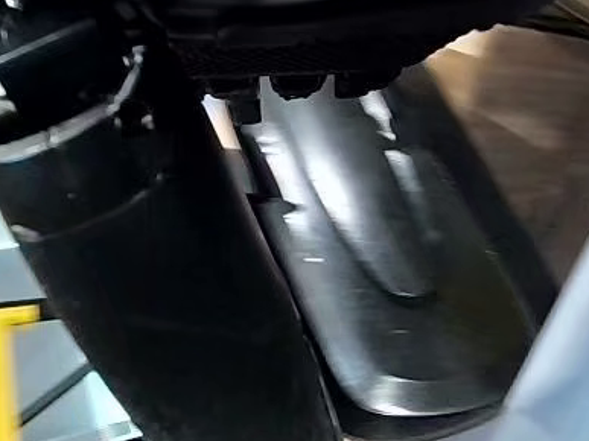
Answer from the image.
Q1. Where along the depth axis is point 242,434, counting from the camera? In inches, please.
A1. I'd say 3.1 in.

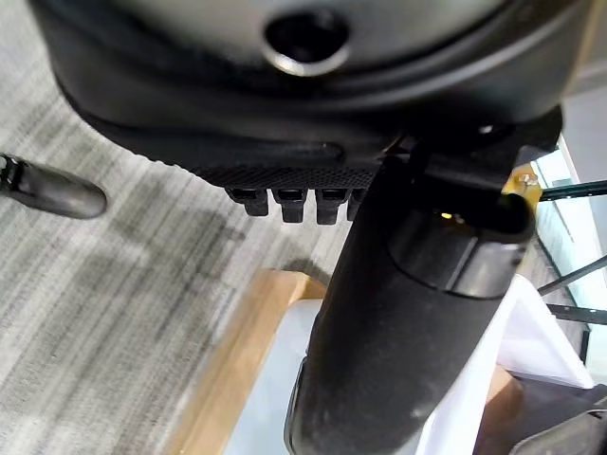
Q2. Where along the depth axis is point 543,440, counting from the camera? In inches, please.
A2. I'd say 12.5 in.

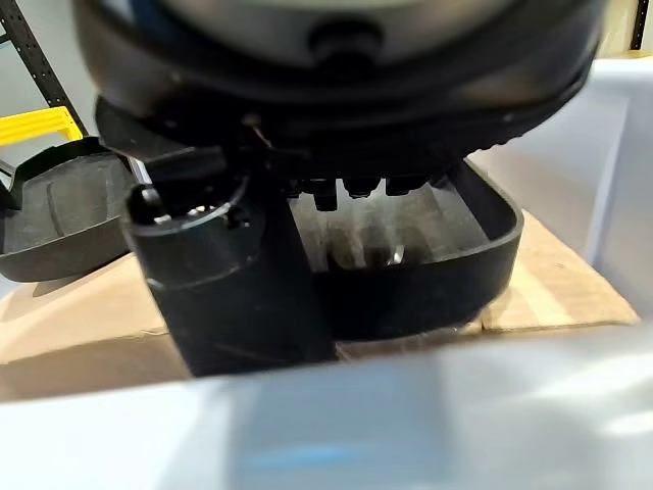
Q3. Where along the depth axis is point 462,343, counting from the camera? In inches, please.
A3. I'd say 4.5 in.

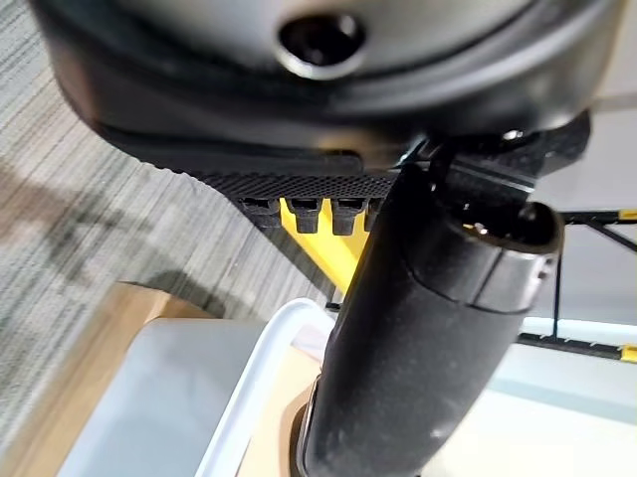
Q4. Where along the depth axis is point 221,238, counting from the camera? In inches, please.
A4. I'd say 30.7 in.

